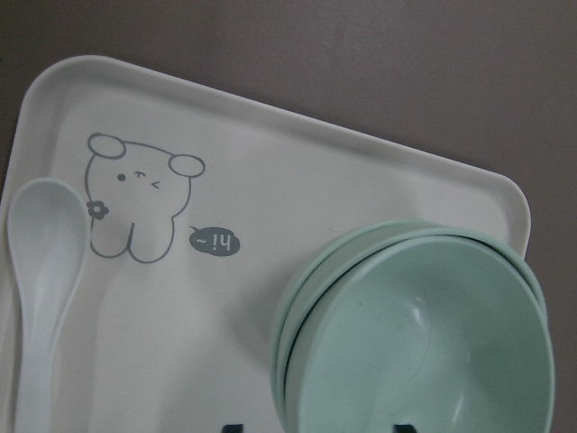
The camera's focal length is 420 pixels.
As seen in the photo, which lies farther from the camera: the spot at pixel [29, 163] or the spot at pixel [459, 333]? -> the spot at pixel [459, 333]
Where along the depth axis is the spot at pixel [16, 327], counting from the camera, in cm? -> 21 centimeters
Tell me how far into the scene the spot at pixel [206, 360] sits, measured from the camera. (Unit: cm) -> 24 centimeters
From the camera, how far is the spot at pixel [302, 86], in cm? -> 24 centimeters
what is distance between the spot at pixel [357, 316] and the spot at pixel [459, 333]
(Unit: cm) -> 7 centimeters
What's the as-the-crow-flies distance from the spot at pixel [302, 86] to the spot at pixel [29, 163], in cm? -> 15 centimeters
